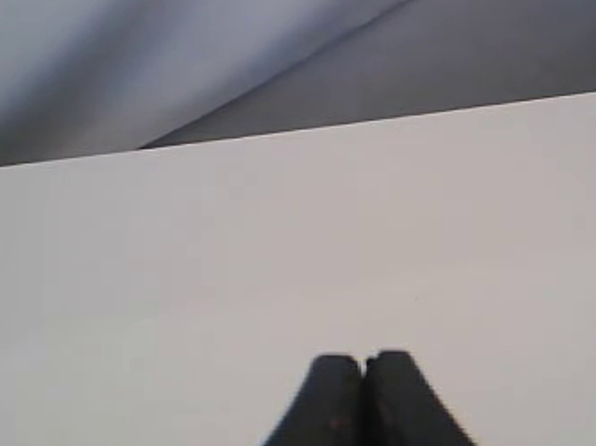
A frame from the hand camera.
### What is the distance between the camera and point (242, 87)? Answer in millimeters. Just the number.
979

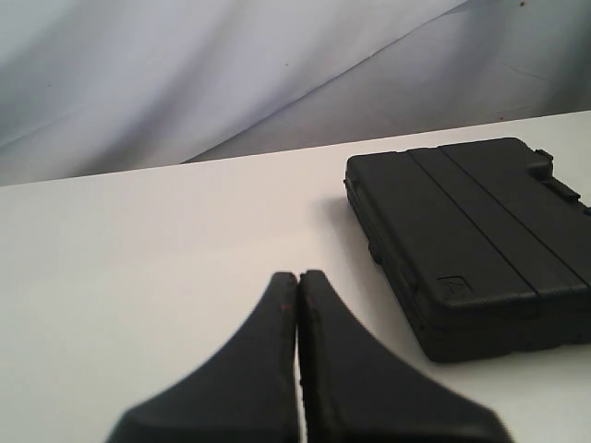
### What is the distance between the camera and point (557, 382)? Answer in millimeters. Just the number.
319

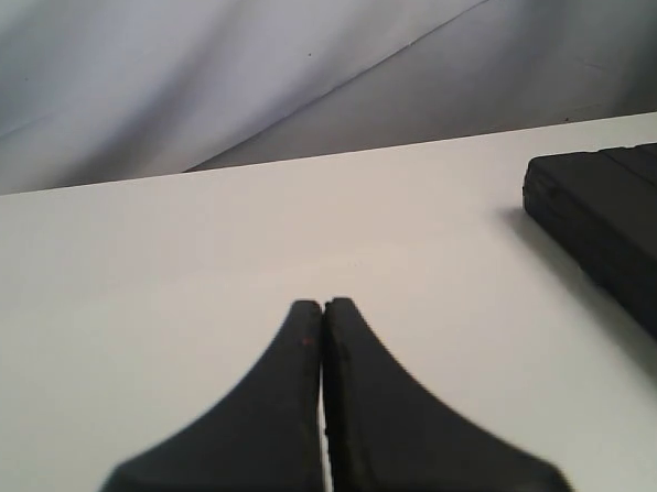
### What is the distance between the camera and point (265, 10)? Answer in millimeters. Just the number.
857

